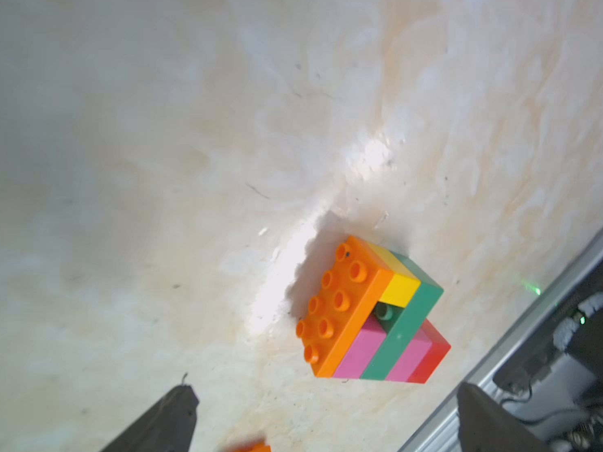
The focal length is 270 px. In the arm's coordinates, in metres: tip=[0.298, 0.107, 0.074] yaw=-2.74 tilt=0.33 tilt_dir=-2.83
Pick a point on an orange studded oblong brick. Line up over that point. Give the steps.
Orange studded oblong brick: at (355, 283)
Spot straight below the gripper: (291, 279)
Offset right in the image ≈ 0.027 m
Offset up in the image ≈ 0.007 m
Image right, in the arm's axes = (cos(yaw), sin(yaw)) = (cos(-2.74), sin(-2.74)) = (-0.920, -0.391)
Image up, in the arm's axes = (-sin(yaw), cos(yaw)) = (0.391, -0.920)
Move = offset right × image right + offset up × image up = 0.027 × (-0.920, -0.391) + 0.007 × (0.391, -0.920) = (-0.022, -0.017) m
Target = tip + move = (0.298, 0.107) + (-0.022, -0.017) = (0.276, 0.090) m
Length of the move = √((-0.022)² + (-0.017)²) = 0.028 m
Lined up already (within 0.02 m)? 0.028 ≥ 0.02, so no
